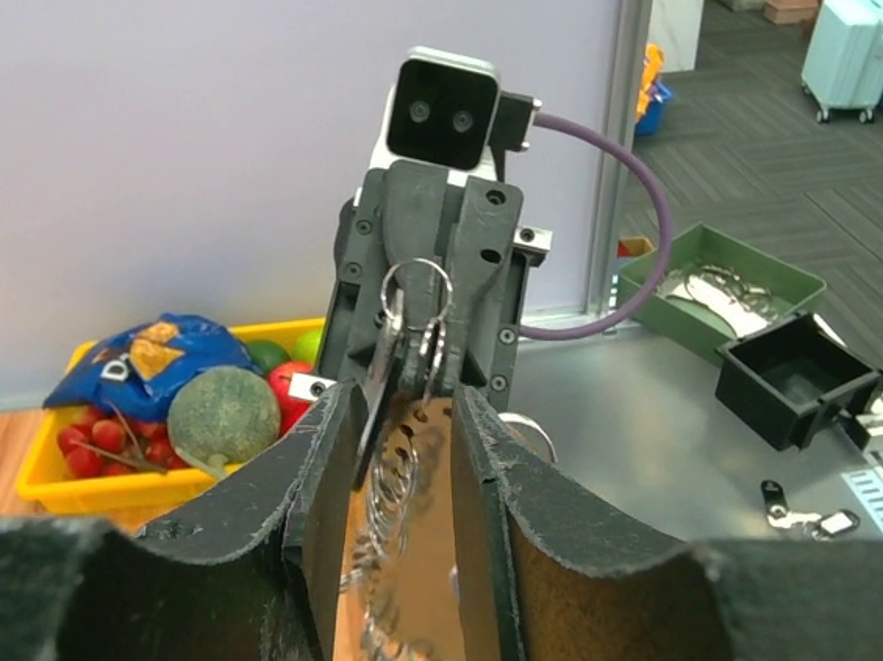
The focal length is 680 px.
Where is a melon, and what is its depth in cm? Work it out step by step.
Pixel: (225, 418)
Edge pixels: (175, 443), (270, 392)
Size in pixels = √((270 - 175)² + (443 - 392)²) = 108 px
True size ≈ 11.1 cm
Depth = focal length · true size / size in pixels = 680 · 11.1 / 108 = 69.9 cm
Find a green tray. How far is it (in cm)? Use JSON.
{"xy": [677, 319], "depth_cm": 88.9}
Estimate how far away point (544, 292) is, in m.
0.954
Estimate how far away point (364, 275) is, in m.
0.245
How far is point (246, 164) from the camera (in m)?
0.787
